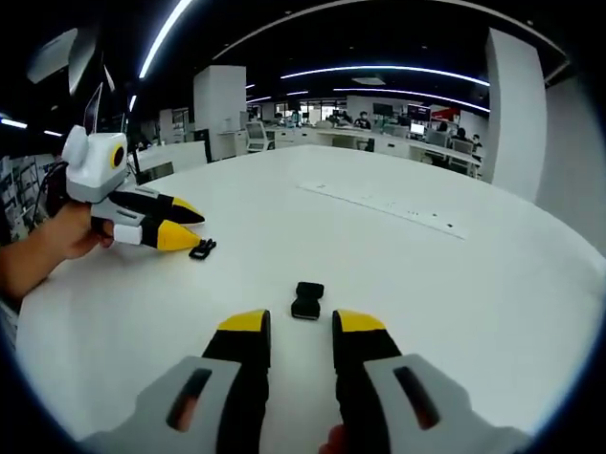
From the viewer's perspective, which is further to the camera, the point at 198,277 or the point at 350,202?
the point at 350,202

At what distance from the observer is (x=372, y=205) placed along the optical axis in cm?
29.1

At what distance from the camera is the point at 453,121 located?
3.625m

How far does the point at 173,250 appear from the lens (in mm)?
192

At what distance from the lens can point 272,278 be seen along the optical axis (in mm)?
164

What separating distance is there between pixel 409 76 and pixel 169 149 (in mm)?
5261

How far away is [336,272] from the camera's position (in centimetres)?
16.8

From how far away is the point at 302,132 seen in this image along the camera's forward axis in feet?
8.692

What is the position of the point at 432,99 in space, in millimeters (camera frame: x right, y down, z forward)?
(3434, -3380, 3682)

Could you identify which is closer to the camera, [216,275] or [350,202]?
[216,275]

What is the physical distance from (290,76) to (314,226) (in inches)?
239.69

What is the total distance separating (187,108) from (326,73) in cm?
400.9

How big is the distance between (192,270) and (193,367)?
13.5cm

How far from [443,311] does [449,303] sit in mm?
12

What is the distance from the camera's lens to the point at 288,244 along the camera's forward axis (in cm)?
20.7

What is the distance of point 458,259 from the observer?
0.170 m

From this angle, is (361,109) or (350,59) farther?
(361,109)

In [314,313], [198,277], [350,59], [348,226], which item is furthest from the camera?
[350,59]

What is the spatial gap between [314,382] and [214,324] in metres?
0.080

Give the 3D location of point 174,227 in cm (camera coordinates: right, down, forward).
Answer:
(-13.6, 0.0, 18.1)

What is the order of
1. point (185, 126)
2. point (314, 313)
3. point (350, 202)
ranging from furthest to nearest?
point (185, 126) > point (350, 202) > point (314, 313)

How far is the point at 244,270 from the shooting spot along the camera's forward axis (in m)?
0.172

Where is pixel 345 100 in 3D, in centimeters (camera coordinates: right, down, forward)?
(117.3, -352.4, 469.9)
